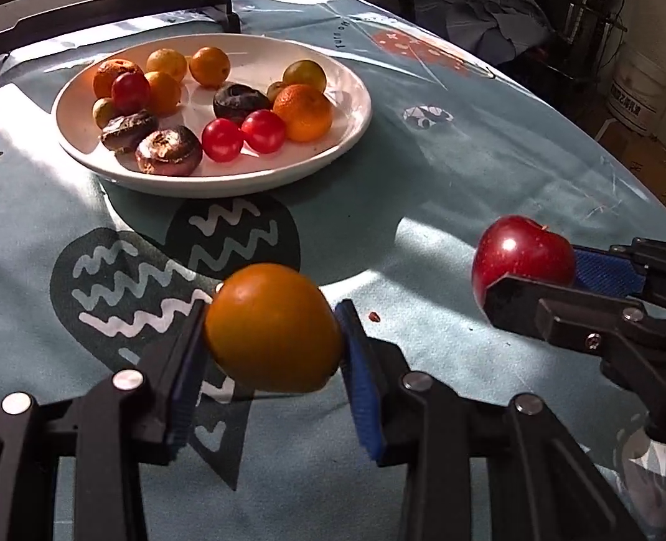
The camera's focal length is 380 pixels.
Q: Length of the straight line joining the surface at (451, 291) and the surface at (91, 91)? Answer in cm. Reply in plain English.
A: Around 32.1 centimetres.
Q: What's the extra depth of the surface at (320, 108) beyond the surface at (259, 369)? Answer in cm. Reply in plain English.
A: Estimated 15.6 centimetres.
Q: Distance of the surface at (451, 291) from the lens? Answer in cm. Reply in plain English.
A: 21.5 centimetres from the camera.
